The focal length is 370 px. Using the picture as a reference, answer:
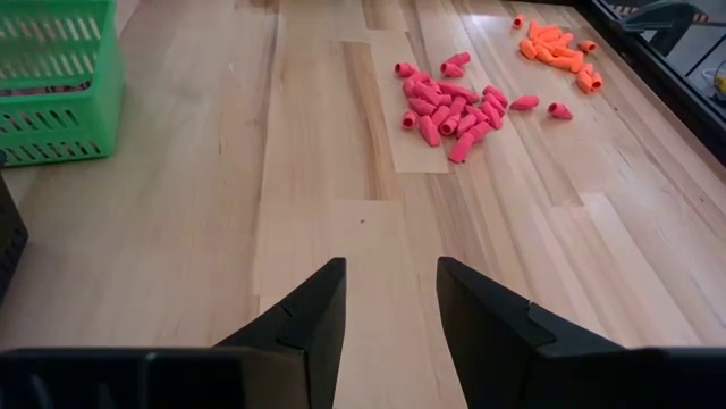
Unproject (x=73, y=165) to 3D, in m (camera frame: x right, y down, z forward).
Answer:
(-0.187, -0.027, 0.236)

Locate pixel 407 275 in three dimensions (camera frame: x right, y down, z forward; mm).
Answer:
(27, 40, 216)

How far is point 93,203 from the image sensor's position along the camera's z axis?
22.0 centimetres

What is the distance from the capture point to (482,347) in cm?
7.6

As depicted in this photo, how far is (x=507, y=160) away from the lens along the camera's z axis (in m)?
0.288

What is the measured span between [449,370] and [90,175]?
246mm

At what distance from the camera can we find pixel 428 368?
0.184m

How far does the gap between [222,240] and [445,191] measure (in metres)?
0.151

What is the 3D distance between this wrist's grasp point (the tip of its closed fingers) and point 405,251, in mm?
118

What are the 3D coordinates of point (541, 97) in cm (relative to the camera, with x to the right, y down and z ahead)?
(17.2, -10.4, 35.0)

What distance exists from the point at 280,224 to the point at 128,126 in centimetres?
14.2

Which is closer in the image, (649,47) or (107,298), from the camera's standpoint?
(107,298)

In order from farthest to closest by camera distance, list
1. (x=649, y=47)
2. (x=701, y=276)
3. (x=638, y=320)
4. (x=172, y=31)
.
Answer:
(x=649, y=47), (x=172, y=31), (x=701, y=276), (x=638, y=320)

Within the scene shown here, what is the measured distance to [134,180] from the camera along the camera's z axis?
0.772ft

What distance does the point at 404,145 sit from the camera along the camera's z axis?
0.286m

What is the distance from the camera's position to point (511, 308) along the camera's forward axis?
2.84 inches

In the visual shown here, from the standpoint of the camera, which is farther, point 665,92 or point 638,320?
point 665,92

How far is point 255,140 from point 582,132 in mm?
278

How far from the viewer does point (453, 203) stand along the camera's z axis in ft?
0.833

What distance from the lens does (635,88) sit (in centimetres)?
38.0

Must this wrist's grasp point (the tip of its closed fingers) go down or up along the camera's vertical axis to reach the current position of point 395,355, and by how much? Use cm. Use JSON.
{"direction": "down", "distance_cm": 5.7}

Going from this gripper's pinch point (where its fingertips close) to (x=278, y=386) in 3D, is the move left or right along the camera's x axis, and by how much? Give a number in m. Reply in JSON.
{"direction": "left", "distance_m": 0.021}

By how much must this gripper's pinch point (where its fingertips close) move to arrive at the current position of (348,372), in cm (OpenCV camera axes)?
(-1.7, 6.2, 7.0)

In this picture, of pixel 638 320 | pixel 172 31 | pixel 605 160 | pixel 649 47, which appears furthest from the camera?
pixel 649 47

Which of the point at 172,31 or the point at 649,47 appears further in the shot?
the point at 649,47

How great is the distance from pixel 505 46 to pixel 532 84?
73 millimetres

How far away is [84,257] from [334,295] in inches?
7.43
